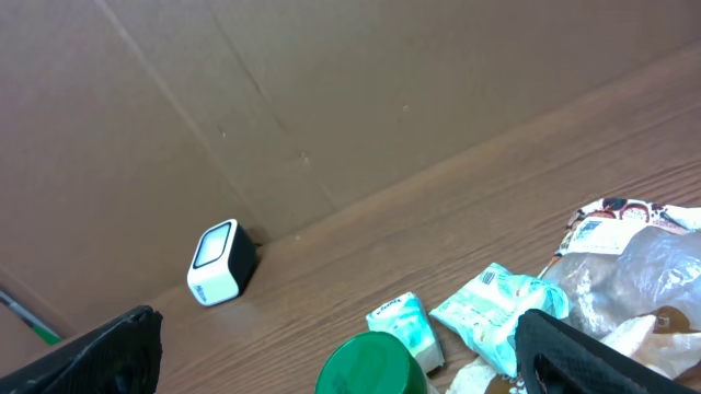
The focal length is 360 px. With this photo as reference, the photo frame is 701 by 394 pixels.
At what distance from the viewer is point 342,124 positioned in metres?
0.59

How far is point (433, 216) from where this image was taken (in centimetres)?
47.8

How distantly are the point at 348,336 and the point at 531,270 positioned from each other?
0.622 ft

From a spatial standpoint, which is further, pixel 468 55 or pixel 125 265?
pixel 125 265

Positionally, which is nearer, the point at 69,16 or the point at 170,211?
the point at 69,16

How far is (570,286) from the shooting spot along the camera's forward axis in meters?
0.25

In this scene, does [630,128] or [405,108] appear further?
[405,108]

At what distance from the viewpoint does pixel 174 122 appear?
610 millimetres

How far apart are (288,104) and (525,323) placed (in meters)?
0.54

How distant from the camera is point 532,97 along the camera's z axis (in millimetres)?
552

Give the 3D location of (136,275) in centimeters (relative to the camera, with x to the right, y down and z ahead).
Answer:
(-46.8, 17.7, 78.2)

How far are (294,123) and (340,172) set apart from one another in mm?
116

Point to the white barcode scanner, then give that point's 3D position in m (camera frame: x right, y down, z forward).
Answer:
(219, 263), at (-0.203, 0.108, 0.564)

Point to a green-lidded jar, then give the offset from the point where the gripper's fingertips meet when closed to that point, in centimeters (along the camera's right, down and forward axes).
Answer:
(372, 367), offset (1.6, 7.0, 12.1)

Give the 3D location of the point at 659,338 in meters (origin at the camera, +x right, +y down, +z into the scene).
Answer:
(0.173, 0.080, 0.195)

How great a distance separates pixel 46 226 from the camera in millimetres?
741

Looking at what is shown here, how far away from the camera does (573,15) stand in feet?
1.64

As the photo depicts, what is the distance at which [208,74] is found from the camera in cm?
57.0

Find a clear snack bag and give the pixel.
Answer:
(646, 263)

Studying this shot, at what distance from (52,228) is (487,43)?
35.81 inches
